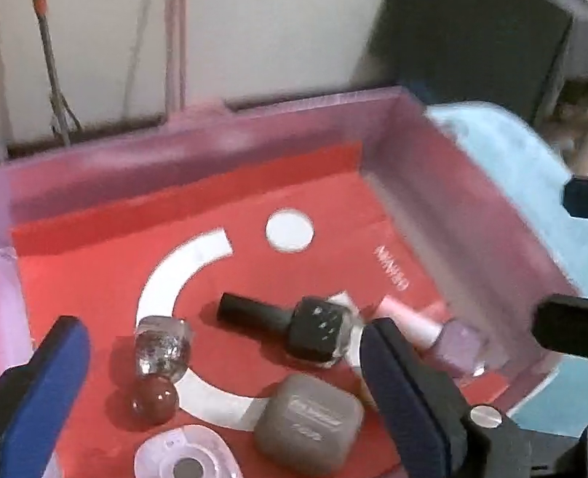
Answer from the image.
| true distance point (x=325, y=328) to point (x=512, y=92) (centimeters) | 118.8 |
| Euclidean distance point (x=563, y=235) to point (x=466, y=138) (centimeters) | 14.4 |
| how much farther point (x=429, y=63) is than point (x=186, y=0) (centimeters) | 32.4 |
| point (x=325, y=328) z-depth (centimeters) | 24.9 |
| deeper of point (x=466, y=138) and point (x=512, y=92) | point (x=512, y=92) |
